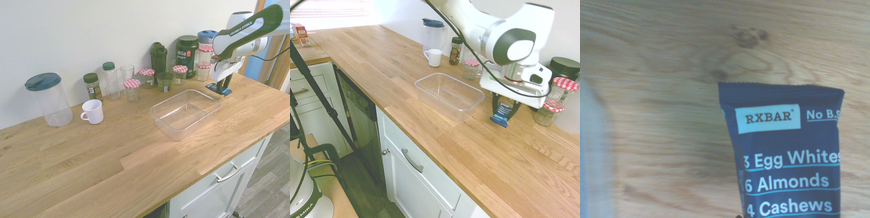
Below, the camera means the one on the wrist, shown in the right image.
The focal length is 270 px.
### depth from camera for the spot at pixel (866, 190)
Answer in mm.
About 220mm

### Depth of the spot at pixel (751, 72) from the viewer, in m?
About 0.221m

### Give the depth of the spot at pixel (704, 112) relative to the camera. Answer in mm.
About 218mm

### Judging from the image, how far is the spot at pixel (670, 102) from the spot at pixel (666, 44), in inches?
About 1.8in

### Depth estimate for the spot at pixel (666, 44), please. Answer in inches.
About 8.6in

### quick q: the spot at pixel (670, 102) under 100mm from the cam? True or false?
False

